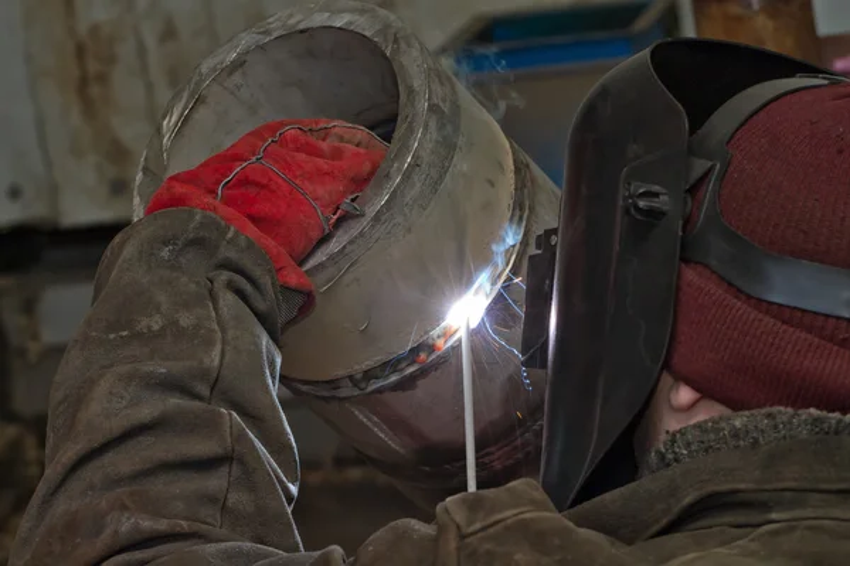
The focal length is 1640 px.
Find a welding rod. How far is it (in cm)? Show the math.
Location: (468, 406)
Edges: (465, 319), (471, 491)
Span in pixels = √((471 − 465)² + (491 − 319)²) = 172 px
Real span ≈ 13.9 cm
Depth = focal length × real span ÷ span in pixels = 1640 × 13.9 ÷ 172 = 132.5 cm
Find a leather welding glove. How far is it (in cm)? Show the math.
Location: (282, 187)
Edges: (146, 212), (378, 164)
Span in pixels = √((378 − 146)² + (212 − 164)²) = 237 px
Real span ≈ 18.6 cm
Depth = focal length × real span ÷ span in pixels = 1640 × 18.6 ÷ 237 = 128.7 cm
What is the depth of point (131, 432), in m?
1.12
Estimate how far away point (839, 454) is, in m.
0.97
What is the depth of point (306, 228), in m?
1.29
